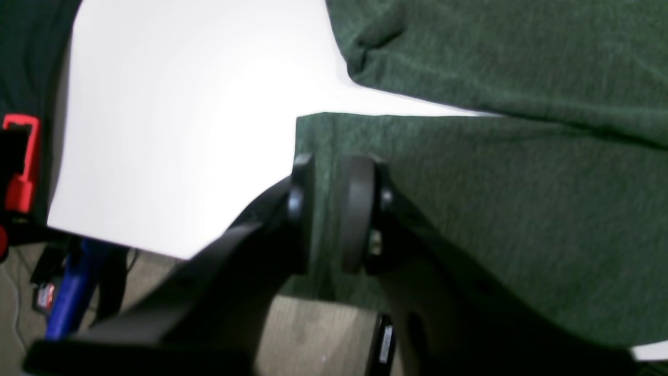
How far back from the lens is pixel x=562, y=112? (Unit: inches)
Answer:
In camera coordinates, pixel x=562, y=112 has a depth of 6.0 in.
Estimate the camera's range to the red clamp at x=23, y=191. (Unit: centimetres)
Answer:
The estimated depth of the red clamp at x=23, y=191 from the camera is 15.4 cm.
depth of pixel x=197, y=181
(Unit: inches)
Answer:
The range from the camera to pixel x=197, y=181 is 6.3 in.
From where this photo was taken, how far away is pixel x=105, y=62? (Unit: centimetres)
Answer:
From where the picture was taken, pixel x=105, y=62 is about 16.6 cm away.
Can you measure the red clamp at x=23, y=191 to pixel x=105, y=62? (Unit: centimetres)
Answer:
Measured point to point, the red clamp at x=23, y=191 and pixel x=105, y=62 are 8.6 cm apart.
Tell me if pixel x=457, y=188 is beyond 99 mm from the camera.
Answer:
yep
